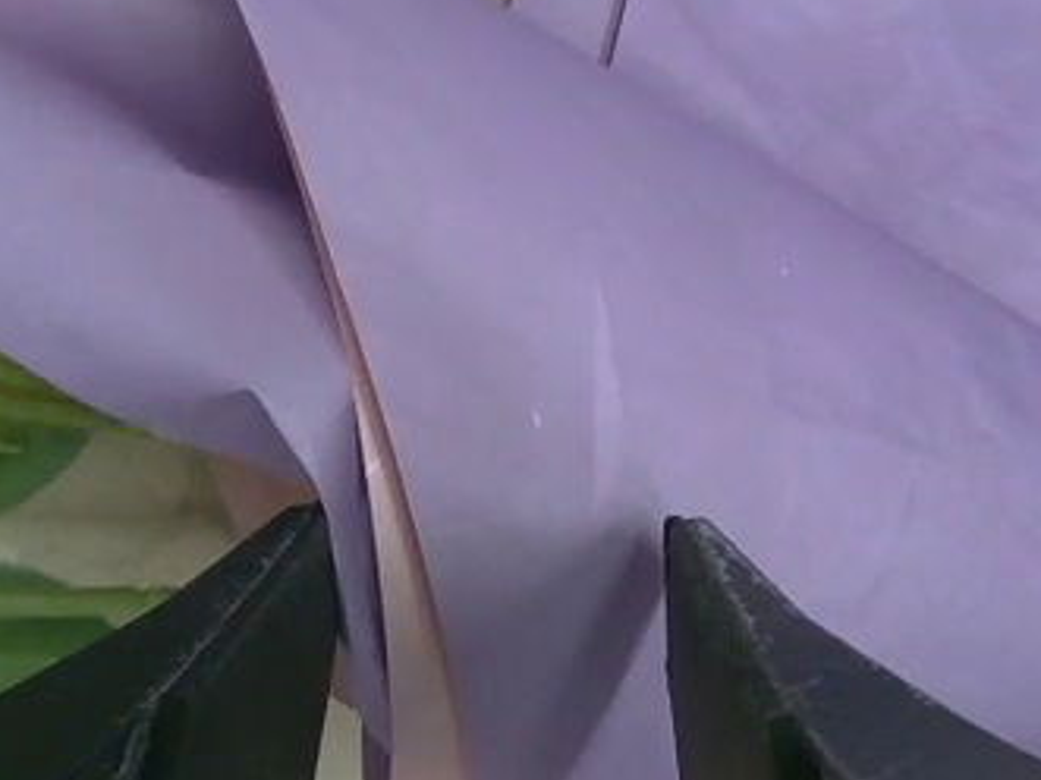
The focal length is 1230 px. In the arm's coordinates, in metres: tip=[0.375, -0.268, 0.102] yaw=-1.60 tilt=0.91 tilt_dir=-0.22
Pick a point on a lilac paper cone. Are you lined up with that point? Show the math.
Lilac paper cone: pixel (627, 328)
Going straight down, the gripper lands at: (500, 539)
Error right in the image ≈ 0.017 m
Error up in the image ≈ 0.026 m
Image right, in the arm's axes = (cos(yaw), sin(yaw)) = (cos(-1.60), sin(-1.60)) = (-0.029, -1.000)
Image up, in the arm's axes = (-sin(yaw), cos(yaw)) = (1.000, -0.029)
Move = error right · image right + error up · image up = 0.017 · (-0.029, -1.000) + 0.026 · (1.000, -0.029) = (0.026, -0.018) m
New position = tip + move = (0.375, -0.268) + (0.026, -0.018) = (0.401, -0.286) m
Distance to move = √(0.026² + (-0.018)²) = 0.032 m
Lined up (within 0.02 m)? 0.032 ≥ 0.02, so no
